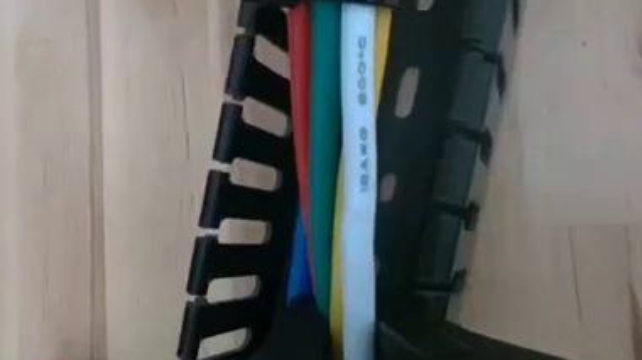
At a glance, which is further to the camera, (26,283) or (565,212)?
(26,283)

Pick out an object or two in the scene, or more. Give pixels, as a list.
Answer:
- tray (457, 117)

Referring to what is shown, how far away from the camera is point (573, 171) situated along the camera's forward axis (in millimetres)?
117

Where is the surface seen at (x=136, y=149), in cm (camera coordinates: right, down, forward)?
(-5.4, -0.9, 15.5)

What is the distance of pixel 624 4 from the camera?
0.378 ft

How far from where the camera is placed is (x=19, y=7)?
0.172 m

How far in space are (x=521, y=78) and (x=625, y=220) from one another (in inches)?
1.40

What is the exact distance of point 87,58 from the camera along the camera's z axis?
16.2 centimetres

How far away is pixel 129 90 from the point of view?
0.513 ft

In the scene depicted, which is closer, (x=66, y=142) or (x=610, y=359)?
(x=610, y=359)

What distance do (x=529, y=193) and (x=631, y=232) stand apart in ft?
0.066

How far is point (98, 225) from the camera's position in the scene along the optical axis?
0.159 m

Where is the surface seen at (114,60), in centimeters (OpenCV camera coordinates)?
(-6.1, -3.5, 15.8)

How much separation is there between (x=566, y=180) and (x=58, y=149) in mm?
141

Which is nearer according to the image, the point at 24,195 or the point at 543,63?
the point at 543,63

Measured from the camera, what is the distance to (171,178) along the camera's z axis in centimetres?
15.0

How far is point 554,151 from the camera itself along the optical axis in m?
0.118
